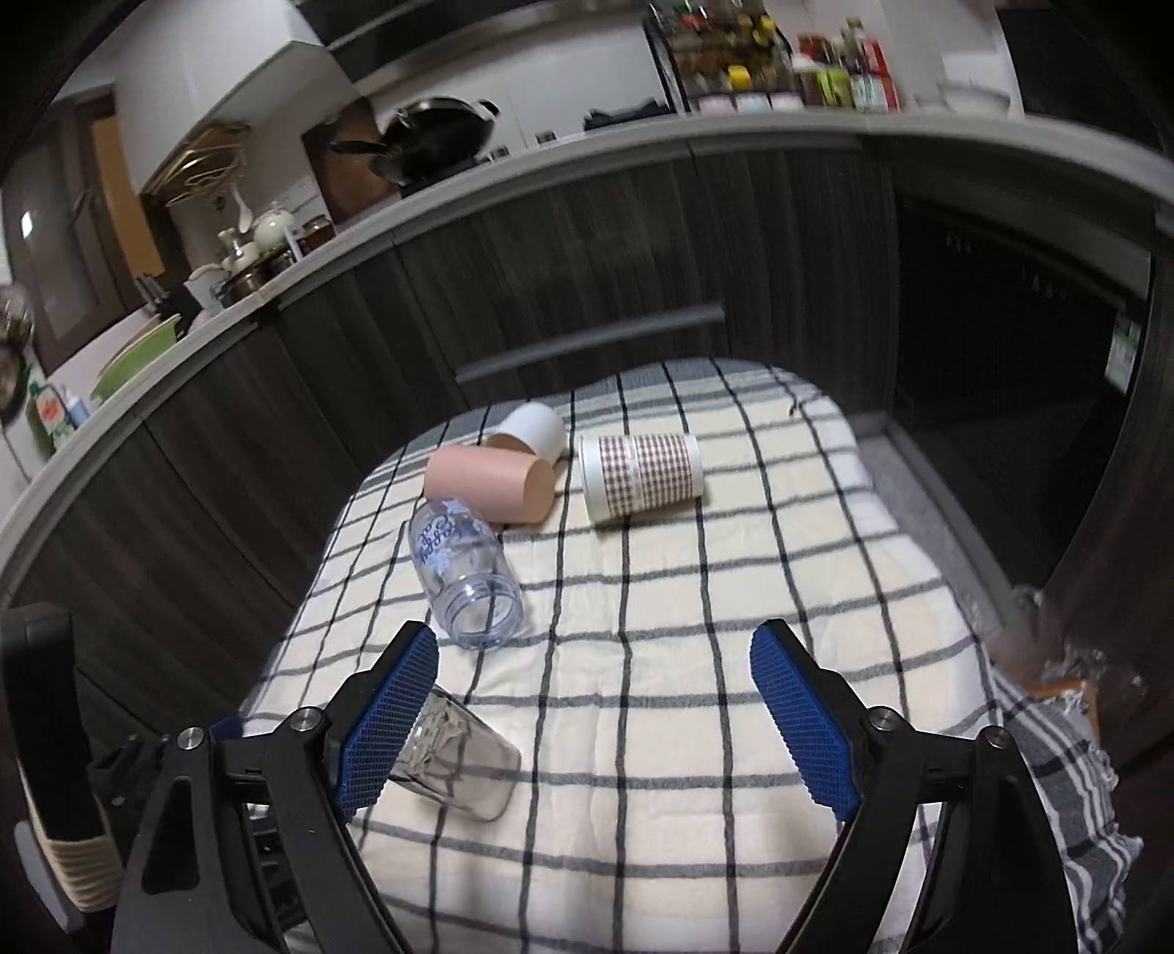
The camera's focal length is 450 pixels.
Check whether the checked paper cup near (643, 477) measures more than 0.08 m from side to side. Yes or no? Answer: no
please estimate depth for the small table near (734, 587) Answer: 29.4 cm from the camera.
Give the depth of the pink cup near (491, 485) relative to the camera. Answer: Around 37.0 cm.
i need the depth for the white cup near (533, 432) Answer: Depth: 40.8 cm.
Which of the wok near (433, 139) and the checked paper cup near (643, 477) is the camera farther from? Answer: It would be the wok.
